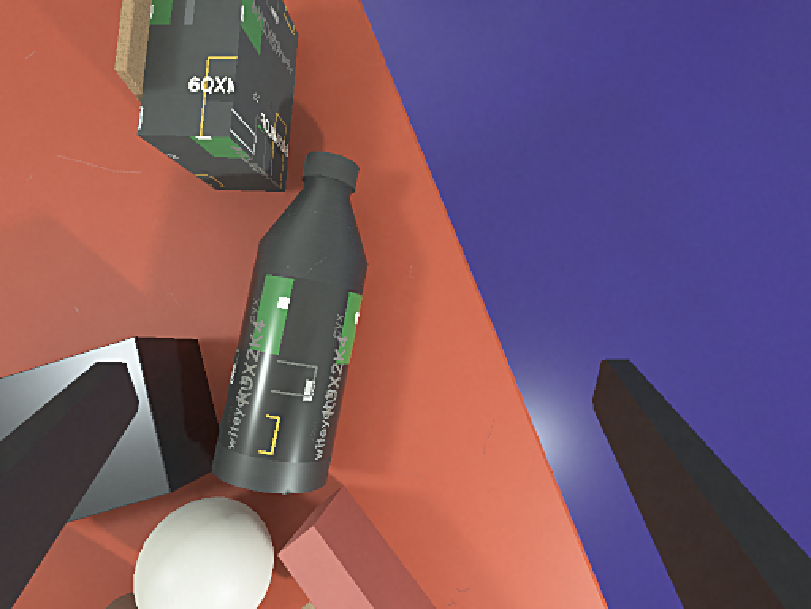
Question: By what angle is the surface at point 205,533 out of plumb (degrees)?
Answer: 39 degrees.

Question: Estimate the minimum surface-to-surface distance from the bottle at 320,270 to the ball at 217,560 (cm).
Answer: 1.9 centimetres.

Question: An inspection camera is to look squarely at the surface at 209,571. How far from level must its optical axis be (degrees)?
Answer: 56 degrees.

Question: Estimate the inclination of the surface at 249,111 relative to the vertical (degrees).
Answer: 0 degrees.

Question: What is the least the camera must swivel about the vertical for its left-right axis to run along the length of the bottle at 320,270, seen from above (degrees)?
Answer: 80 degrees.

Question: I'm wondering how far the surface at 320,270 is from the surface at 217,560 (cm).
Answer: 14.4 centimetres.

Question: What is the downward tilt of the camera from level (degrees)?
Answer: 83 degrees.

